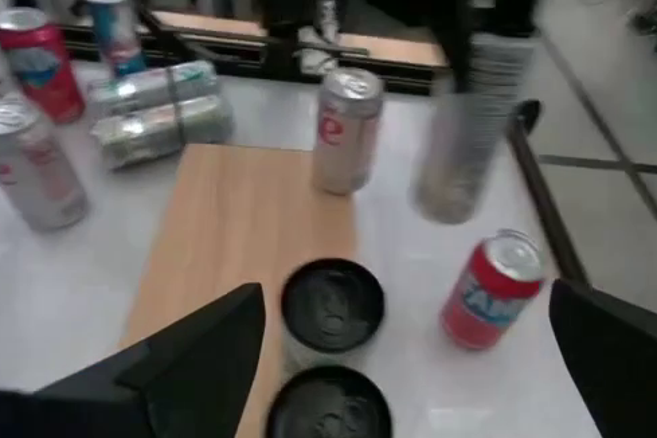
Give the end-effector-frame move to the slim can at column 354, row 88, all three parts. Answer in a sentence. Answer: 25 mm left, 40 mm up and 335 mm forward to get there.
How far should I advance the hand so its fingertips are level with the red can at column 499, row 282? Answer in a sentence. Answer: I'd say 222 mm.
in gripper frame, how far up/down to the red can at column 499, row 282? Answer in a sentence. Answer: For the arm to point straight at the red can at column 499, row 282, its up/down shift in the gripper's own frame is 105 mm down.
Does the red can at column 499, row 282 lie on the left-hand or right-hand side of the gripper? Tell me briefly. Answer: Right, judging by the image.
